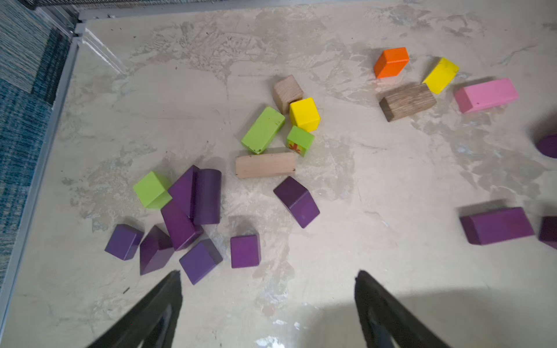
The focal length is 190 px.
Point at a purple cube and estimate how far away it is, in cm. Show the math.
Position in the image: (244, 251)
Edge pixels: (231, 252), (260, 250)
Span in the image = √((260 − 231)² + (252 − 250)²) = 29 px
Actual span ≈ 3.1 cm
Depth = focal length × actual span / span in the image = 190 × 3.1 / 29 = 20.3 cm
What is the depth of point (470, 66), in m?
0.27
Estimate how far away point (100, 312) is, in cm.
22.7
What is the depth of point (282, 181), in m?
0.25
